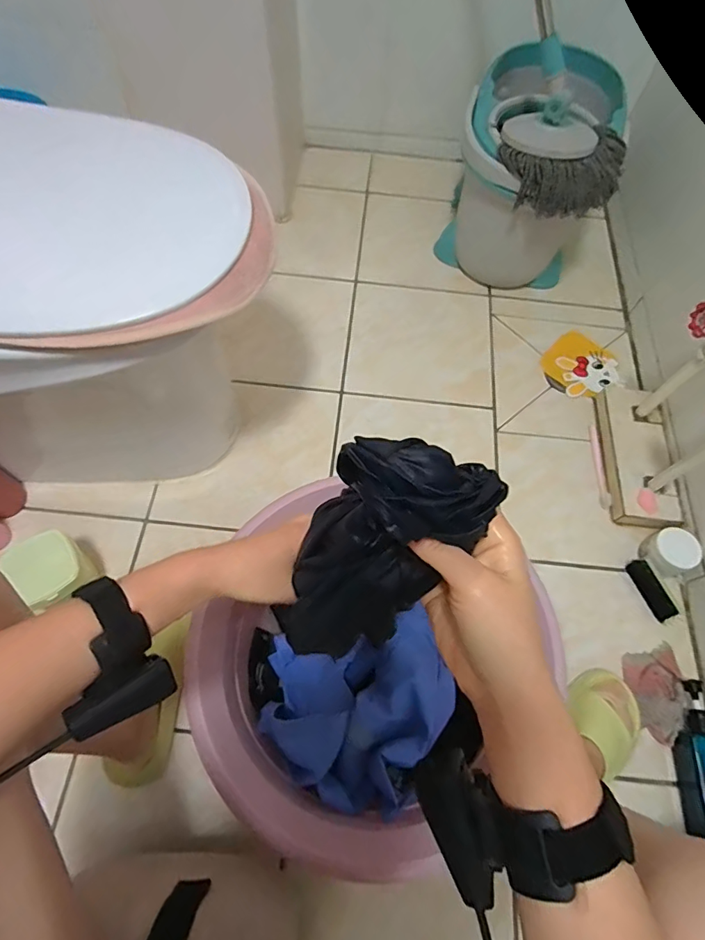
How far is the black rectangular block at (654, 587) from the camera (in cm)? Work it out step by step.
Endpoints: (632, 560), (669, 619)
Physical size ≈ 11.7 cm
Apparent size = √((669 − 632)² + (619 − 560)²) = 70 px
Focal length ≈ 480 px
Distance from the camera = focal length × physical size / apparent size = 480 × 11.7 / 70 = 80.2 cm
